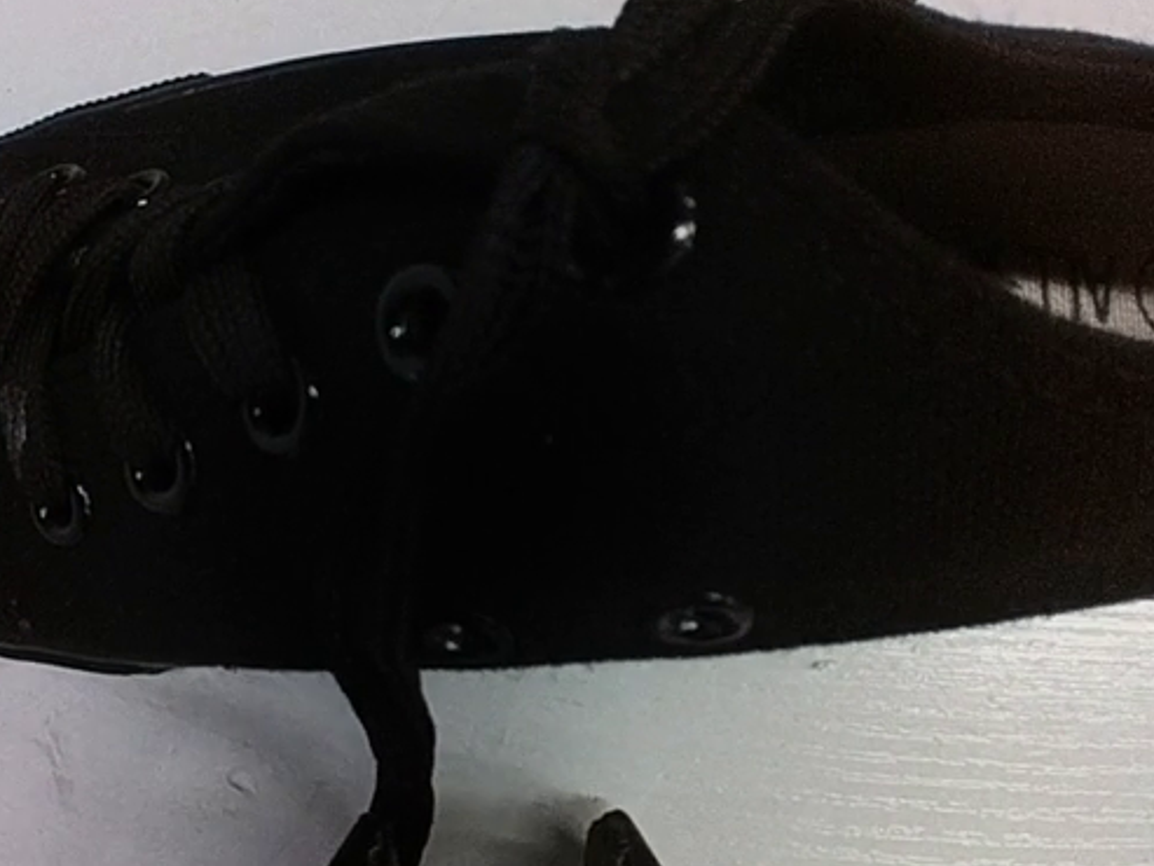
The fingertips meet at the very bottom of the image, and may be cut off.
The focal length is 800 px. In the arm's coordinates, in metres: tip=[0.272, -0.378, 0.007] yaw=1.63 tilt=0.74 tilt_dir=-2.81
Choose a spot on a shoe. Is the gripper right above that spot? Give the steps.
Shoe: at (794, 307)
Spot straight below the gripper: (516, 827)
Gap right in the picture ≈ 0.033 m
Gap up in the picture ≈ 0.046 m
Picture right, in the arm's axes = (cos(yaw), sin(yaw)) = (cos(1.63), sin(1.63)) = (-0.059, 0.998)
Picture up, in the arm's axes = (-sin(yaw), cos(yaw)) = (-0.998, -0.059)
Move = gap right × picture right + gap up × picture up = 0.033 × (-0.059, 0.998) + 0.046 × (-0.998, -0.059) = (-0.048, 0.030) m
Goal = tip + move = (0.272, -0.378) + (-0.048, 0.030) = (0.224, -0.348) m
Length of the move = √((-0.048)² + 0.030²) = 0.057 m
Lined up (within 0.02 m)? 0.057 ≥ 0.02, so no
